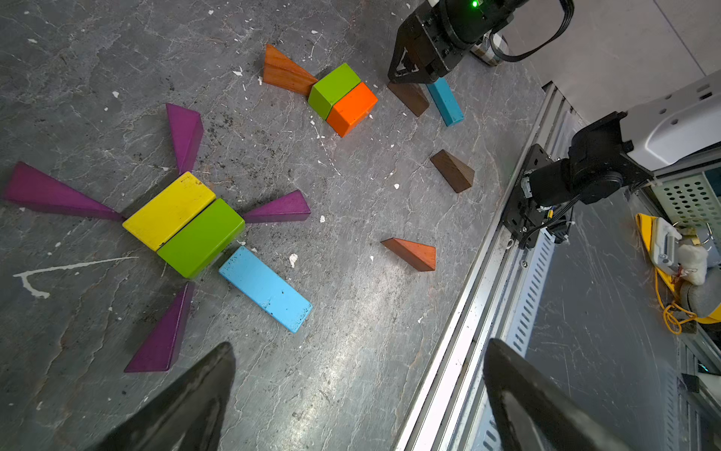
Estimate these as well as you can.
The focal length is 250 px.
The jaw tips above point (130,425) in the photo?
yes
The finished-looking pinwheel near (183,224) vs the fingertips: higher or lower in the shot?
higher
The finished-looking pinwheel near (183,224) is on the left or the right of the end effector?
left
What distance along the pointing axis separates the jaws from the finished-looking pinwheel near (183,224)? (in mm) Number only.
115
